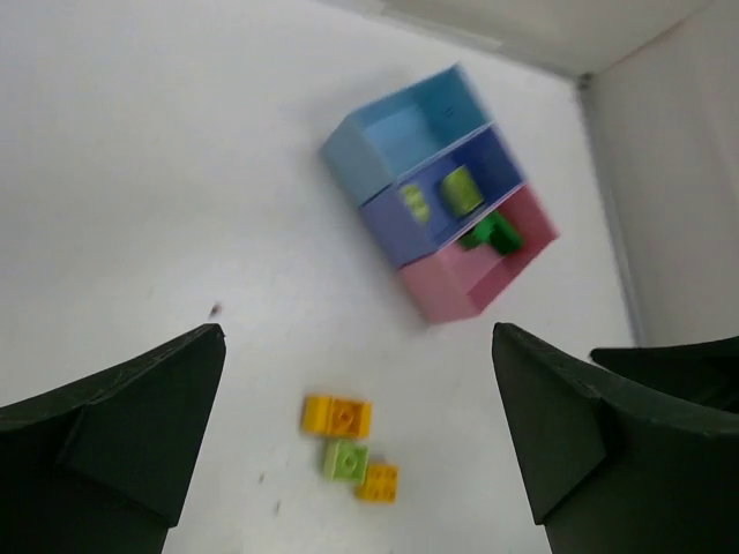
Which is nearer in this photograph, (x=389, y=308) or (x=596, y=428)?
(x=596, y=428)

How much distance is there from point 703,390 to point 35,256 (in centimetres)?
45.0

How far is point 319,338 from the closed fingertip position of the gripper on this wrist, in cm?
27.4

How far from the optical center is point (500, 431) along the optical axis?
50.2 cm

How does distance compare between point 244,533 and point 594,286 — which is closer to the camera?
point 244,533

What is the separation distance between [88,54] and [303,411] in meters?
0.350

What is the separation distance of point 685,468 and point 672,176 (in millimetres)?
783

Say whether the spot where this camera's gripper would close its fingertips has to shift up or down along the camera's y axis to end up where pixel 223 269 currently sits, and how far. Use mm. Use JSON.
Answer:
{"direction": "up", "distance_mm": 28}

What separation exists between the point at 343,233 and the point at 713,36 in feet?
2.057

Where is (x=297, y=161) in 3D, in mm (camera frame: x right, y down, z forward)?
(-75, -121, 448)

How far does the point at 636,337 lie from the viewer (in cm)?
67.8

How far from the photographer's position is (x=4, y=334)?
303mm

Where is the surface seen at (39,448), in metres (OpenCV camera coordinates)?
(-0.052, 0.026, 0.069)

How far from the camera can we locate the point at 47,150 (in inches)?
13.41

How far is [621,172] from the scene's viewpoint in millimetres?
756

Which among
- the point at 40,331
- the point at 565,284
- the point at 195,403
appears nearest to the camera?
the point at 195,403

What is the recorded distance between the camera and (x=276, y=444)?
0.378 m

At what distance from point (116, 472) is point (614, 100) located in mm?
890

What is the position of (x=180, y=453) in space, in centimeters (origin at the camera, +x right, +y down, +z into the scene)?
(-5.1, 4.5, 11.8)

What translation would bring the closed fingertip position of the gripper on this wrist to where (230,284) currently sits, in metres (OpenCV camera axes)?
(-0.117, -0.015, 0.238)

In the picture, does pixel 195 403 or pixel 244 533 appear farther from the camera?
pixel 244 533

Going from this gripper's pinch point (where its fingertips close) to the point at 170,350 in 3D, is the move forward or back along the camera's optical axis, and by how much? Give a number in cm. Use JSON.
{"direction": "back", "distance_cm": 3.1}

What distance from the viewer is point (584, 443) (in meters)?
0.085

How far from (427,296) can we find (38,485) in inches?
15.94

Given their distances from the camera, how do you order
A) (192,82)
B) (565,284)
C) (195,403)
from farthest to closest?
(565,284)
(192,82)
(195,403)

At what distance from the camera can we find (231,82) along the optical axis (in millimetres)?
431

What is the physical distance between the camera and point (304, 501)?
0.379 meters
